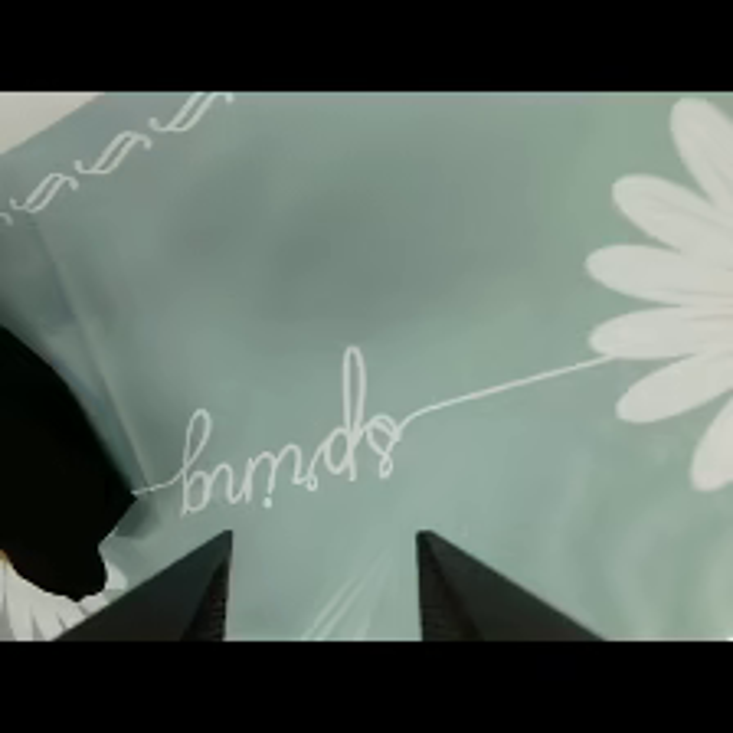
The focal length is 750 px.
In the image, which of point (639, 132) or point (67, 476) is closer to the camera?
point (639, 132)

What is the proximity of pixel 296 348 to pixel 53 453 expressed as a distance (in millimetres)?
113

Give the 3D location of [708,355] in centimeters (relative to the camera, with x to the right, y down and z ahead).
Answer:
(10.8, -1.4, 20.8)

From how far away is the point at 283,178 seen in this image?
0.243 metres

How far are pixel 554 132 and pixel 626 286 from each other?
47 mm

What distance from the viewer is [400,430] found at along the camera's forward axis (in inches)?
9.89

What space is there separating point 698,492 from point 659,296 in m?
0.059

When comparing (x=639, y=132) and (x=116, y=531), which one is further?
(x=116, y=531)

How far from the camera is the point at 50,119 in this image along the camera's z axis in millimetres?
273

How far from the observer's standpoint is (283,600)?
291 mm

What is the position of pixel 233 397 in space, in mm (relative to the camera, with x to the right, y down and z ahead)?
(-31, -4, 273)

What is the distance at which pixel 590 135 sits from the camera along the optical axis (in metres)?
0.205

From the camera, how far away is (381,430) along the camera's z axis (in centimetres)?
25.4

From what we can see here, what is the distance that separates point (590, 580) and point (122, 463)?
0.179 m

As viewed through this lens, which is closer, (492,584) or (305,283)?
(492,584)

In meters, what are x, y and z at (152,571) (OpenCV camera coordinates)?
(-0.069, 0.068, 0.312)

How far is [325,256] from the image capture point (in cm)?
24.4

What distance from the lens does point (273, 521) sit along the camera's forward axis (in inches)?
11.11

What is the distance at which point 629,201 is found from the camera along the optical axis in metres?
0.205

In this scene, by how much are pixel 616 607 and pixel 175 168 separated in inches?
8.11
